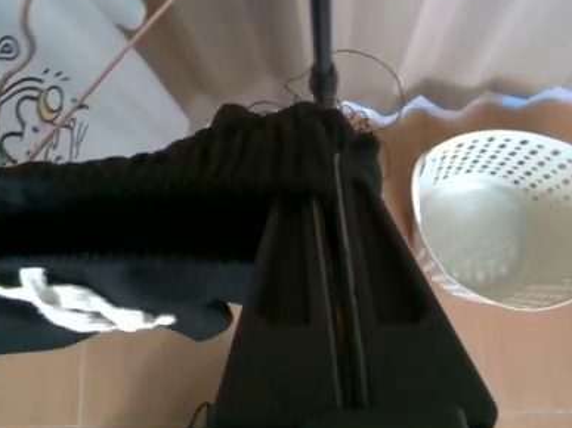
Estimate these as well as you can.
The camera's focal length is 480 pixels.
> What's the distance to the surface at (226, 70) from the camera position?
Approx. 1.02 m.
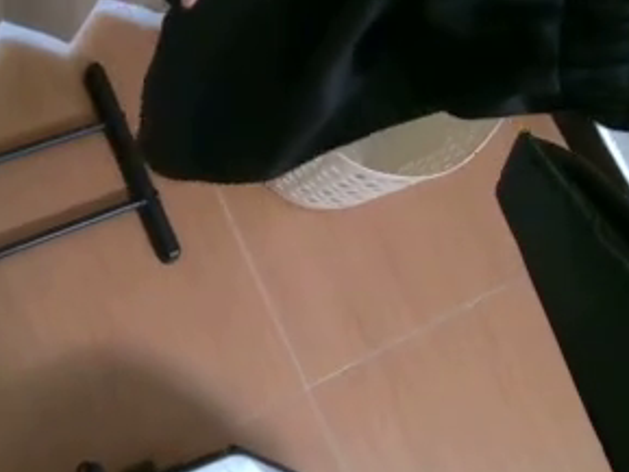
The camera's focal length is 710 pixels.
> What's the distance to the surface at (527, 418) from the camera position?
Approx. 1.46 m.
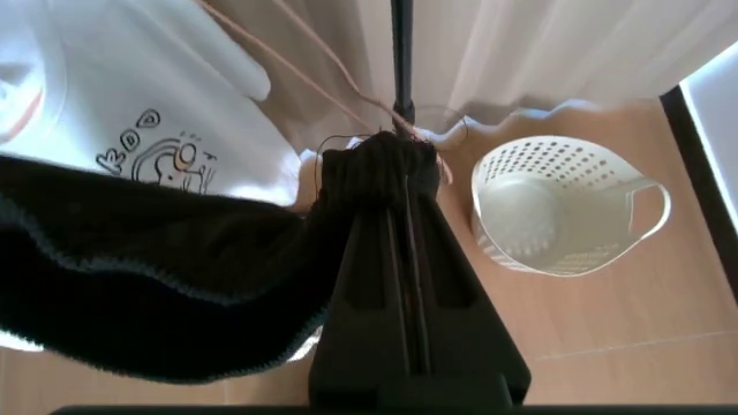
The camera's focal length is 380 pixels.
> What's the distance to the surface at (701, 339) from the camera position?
Approx. 1.10 m.
